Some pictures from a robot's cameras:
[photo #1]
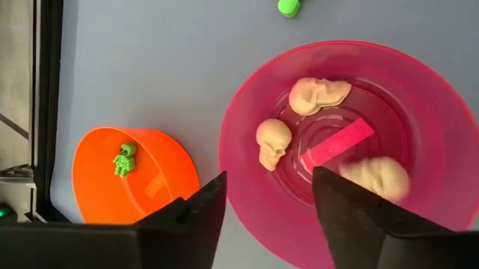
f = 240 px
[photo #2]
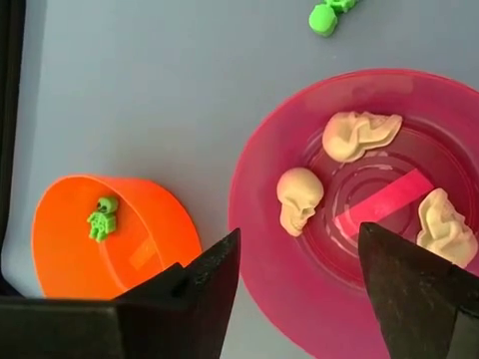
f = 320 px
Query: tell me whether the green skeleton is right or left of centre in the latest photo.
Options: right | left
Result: left
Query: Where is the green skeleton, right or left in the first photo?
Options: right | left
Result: left
